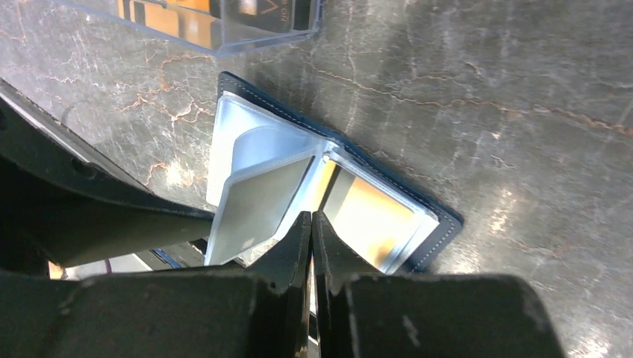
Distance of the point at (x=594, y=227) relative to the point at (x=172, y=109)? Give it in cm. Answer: I get 27.8 cm.
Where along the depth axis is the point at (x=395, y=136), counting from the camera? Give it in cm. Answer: It's 16.1 cm away.
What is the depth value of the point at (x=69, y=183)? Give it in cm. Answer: It's 10.3 cm away.
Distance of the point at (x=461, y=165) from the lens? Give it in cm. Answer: The point at (x=461, y=165) sits about 14.8 cm away.
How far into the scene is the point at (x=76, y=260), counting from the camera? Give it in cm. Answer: It's about 14.1 cm away.
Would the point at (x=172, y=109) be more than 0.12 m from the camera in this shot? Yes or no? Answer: yes
